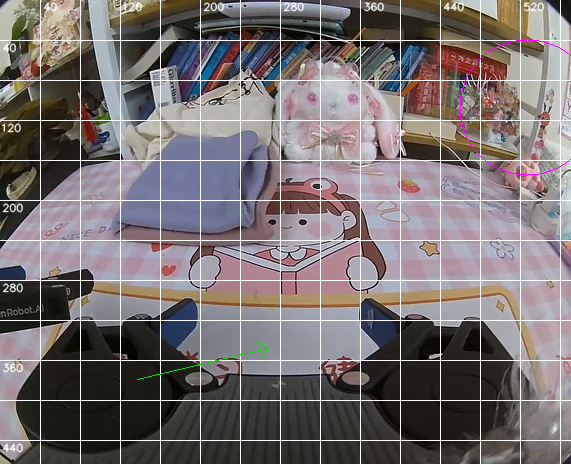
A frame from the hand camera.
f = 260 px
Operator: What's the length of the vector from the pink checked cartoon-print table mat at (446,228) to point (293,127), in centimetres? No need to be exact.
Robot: The 3D distance between the pink checked cartoon-print table mat at (446,228) and point (293,127) comes to 28 cm.
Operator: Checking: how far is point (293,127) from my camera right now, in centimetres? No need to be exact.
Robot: The z-distance from the camera to point (293,127) is 41 cm.
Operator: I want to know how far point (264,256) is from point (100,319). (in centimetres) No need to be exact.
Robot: The distance separating point (264,256) and point (100,319) is roughly 19 cm.
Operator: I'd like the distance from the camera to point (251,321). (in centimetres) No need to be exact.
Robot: Seen from the camera, point (251,321) lies at a depth of 23 cm.
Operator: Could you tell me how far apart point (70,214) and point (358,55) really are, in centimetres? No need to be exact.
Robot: Going straight from point (70,214) to point (358,55) covers 63 cm.
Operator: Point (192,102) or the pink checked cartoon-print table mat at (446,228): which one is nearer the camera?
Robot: Of point (192,102) and the pink checked cartoon-print table mat at (446,228), nearest the camera position is the pink checked cartoon-print table mat at (446,228).
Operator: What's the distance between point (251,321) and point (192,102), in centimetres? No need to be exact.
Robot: Point (251,321) and point (192,102) are 45 cm apart.
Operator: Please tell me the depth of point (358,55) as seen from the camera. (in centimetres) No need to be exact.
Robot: The depth at point (358,55) is 42 cm.
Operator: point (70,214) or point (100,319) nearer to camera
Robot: In the depth comparison of point (70,214) and point (100,319), the closer one is point (100,319).
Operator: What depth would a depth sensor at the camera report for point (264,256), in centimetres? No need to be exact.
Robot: Looking through the camera, point (264,256) is about 28 cm away.
